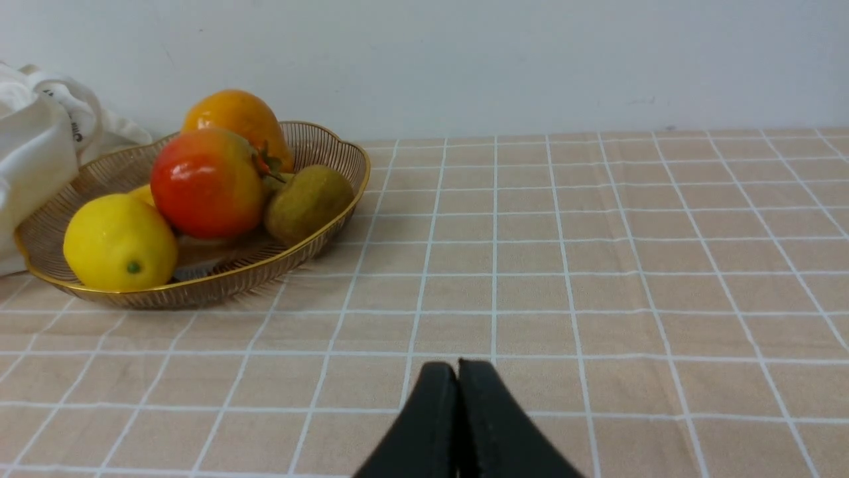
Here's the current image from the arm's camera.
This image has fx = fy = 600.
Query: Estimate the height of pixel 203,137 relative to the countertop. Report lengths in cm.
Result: 9.0 centimeters.
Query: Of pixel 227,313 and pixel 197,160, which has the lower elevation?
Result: Pixel 227,313.
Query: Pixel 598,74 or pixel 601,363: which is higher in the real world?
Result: Pixel 598,74.
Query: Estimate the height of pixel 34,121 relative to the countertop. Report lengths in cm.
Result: 9.5 centimeters.
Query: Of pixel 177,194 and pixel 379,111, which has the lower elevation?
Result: Pixel 379,111.
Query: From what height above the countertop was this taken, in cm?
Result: 24.4 centimeters.
